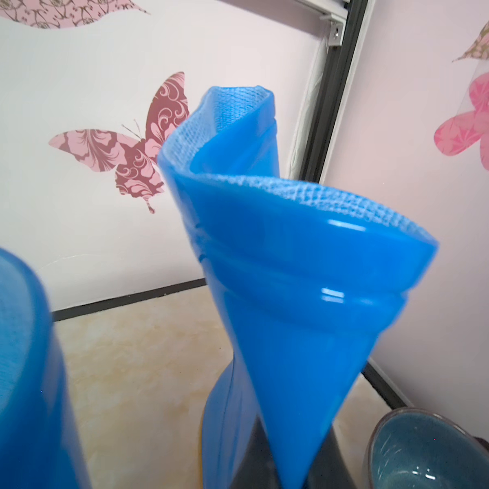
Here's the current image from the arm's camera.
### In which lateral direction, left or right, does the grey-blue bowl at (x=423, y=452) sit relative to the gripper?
right

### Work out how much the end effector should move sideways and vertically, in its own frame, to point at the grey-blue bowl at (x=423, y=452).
right: 0.142 m, down: 0.225 m

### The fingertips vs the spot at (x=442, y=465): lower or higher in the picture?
higher

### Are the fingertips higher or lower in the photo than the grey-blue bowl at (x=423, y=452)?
higher

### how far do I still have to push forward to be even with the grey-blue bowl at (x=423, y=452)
approximately 0.096 m

